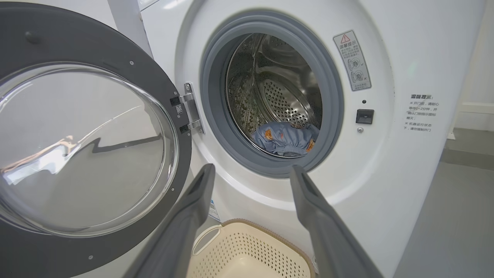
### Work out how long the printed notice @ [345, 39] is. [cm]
7.9 centimeters.

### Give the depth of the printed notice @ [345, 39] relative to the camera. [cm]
24.4 centimeters.

